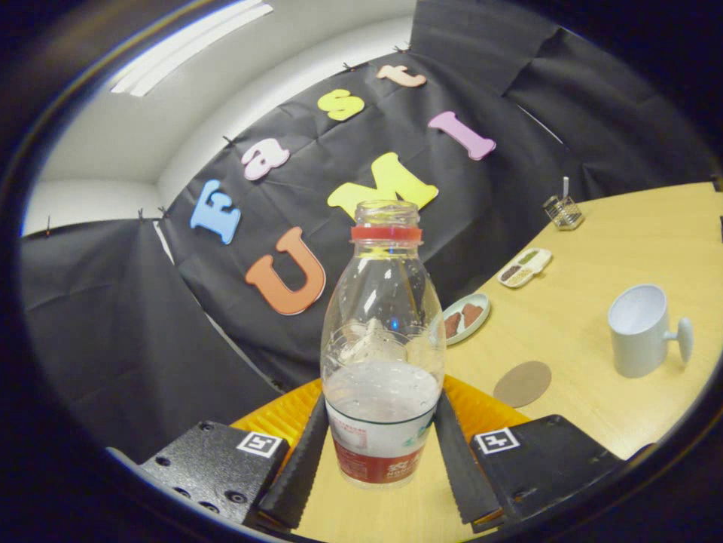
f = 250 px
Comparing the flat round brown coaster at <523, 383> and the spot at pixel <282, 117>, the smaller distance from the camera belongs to the flat round brown coaster at <523, 383>.
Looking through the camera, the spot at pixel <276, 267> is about 94.9cm away.
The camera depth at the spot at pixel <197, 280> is 97.5cm.
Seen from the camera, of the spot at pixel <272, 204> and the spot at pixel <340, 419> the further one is the spot at pixel <272, 204>.
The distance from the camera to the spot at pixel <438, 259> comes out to 83.7cm.
